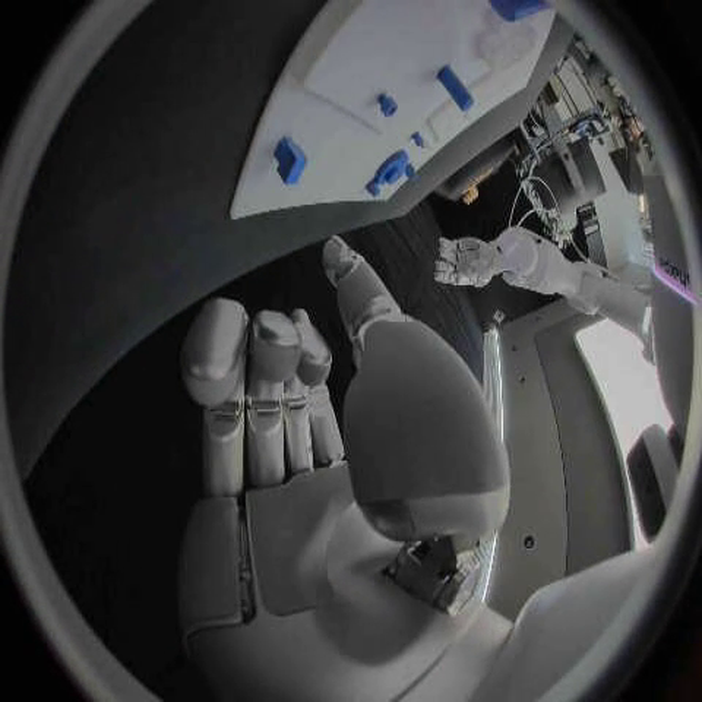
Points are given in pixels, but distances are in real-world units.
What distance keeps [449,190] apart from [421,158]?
1.278m

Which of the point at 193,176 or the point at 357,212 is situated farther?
the point at 357,212

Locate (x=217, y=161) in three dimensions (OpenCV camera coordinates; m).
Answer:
(-0.092, -0.109, 0.098)

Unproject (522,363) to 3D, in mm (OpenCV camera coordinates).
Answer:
(2145, 112, 1808)

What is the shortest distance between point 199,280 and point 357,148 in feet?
0.744

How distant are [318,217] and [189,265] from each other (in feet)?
0.701

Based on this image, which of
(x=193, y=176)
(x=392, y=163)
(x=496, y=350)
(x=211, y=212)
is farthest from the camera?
(x=496, y=350)

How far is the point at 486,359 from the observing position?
2229 millimetres

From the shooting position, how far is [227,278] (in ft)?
0.833

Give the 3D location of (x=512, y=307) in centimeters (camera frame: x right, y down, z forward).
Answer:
(254.6, -53.8, 233.5)

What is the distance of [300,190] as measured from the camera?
19.3 centimetres

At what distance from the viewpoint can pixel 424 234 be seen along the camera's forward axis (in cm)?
189.0

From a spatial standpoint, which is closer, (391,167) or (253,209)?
(253,209)

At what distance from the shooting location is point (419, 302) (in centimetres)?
132.1

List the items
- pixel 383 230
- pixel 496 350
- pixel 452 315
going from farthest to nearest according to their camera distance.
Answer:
1. pixel 496 350
2. pixel 452 315
3. pixel 383 230

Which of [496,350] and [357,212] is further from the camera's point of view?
[496,350]

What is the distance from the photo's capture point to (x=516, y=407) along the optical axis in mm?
1580

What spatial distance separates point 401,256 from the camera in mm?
1345

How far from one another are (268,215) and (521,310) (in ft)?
11.291

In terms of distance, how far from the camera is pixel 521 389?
1.644 metres

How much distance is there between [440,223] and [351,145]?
3052 millimetres

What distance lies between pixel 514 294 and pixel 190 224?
3417mm

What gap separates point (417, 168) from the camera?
0.341 metres
